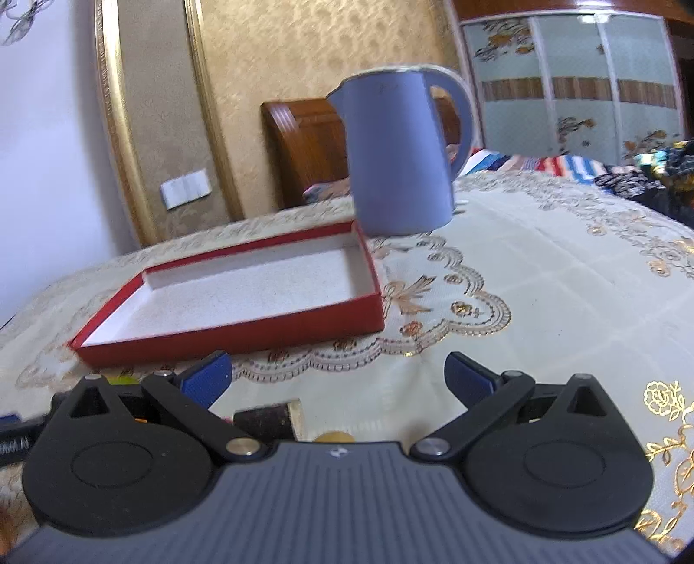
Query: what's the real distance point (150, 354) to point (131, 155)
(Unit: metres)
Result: approx. 0.891 metres
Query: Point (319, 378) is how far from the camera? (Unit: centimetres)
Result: approx. 21.6 centimetres
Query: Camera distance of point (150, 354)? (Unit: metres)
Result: approx. 0.250 metres
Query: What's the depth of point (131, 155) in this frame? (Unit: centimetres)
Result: approx. 83.6 centimetres
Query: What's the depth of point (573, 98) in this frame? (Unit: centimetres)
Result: approx. 221.6 centimetres
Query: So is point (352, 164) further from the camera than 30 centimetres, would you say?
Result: yes
